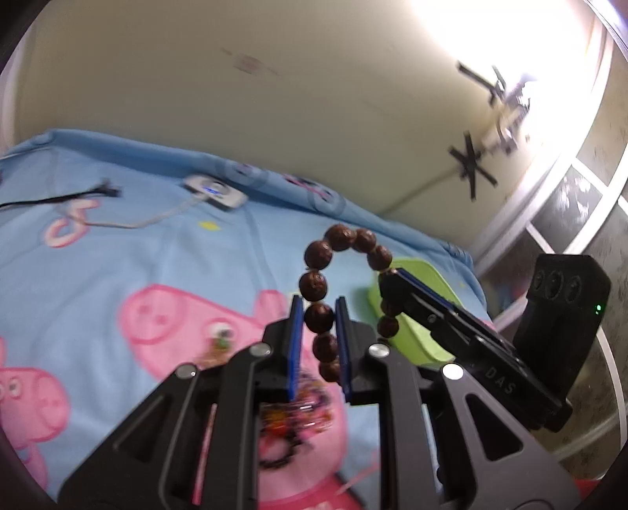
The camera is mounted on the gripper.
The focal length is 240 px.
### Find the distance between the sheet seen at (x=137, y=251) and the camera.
220 mm

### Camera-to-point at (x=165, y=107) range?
272 mm

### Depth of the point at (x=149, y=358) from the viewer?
158 mm

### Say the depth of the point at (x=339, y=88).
317 mm

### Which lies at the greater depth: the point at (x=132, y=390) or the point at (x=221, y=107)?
the point at (x=221, y=107)

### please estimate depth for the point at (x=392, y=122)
373 mm

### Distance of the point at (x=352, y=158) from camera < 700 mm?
yes

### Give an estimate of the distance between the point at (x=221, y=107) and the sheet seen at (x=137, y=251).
241 mm

